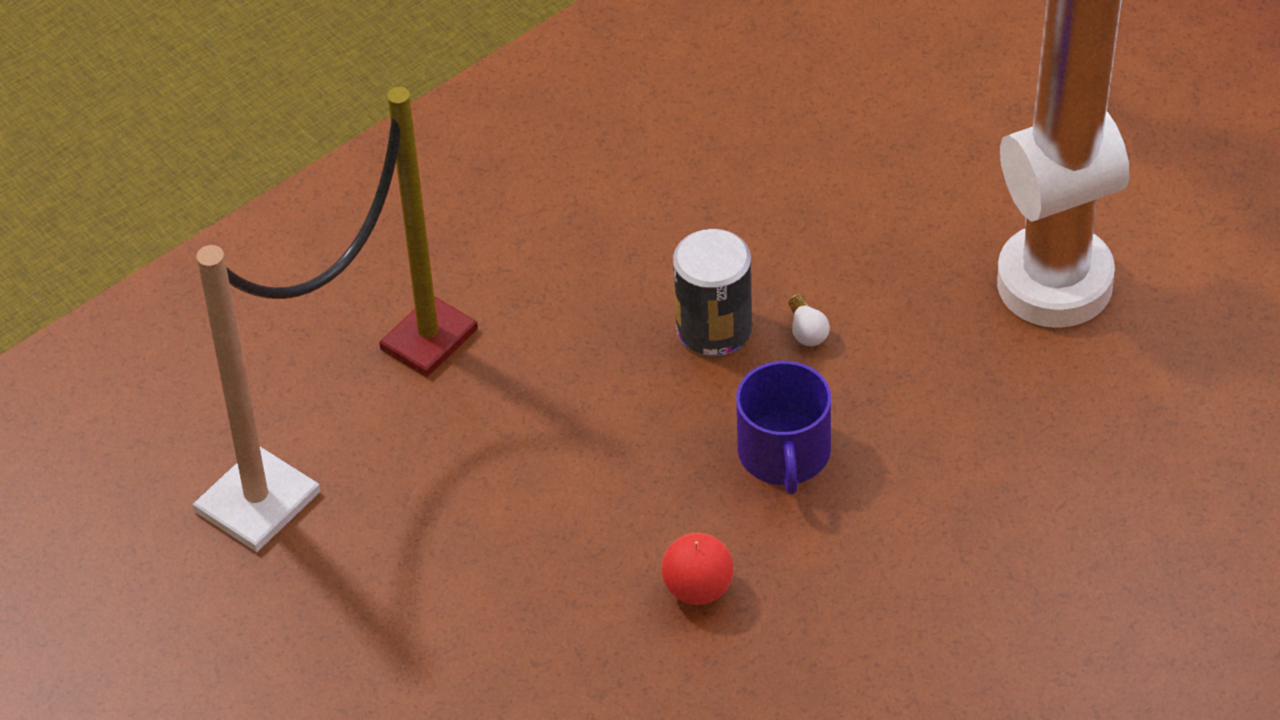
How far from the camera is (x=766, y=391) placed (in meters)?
3.464

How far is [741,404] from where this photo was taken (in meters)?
3.437

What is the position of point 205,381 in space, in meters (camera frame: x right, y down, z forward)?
(-0.422, 0.021, 3.548)

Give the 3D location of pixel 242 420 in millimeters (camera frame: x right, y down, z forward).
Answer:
(-363, 55, 3337)

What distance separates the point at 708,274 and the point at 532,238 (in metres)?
0.256

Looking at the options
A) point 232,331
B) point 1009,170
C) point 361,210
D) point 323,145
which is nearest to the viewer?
point 232,331

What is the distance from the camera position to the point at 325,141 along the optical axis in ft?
15.570

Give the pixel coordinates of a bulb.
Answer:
[808,322]

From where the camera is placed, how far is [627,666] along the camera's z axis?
10.874ft

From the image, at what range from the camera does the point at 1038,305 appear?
3.529 meters

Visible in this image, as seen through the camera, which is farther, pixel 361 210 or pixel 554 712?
pixel 361 210

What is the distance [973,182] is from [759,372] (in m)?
0.380

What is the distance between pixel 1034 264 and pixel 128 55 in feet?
5.680

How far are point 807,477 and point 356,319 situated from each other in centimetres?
48.6

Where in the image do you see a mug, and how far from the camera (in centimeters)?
(784, 423), 348.3 centimeters

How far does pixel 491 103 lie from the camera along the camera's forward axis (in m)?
3.773

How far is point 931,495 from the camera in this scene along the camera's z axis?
3.426 metres

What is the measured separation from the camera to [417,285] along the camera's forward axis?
3494mm

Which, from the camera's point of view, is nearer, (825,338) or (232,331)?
(232,331)
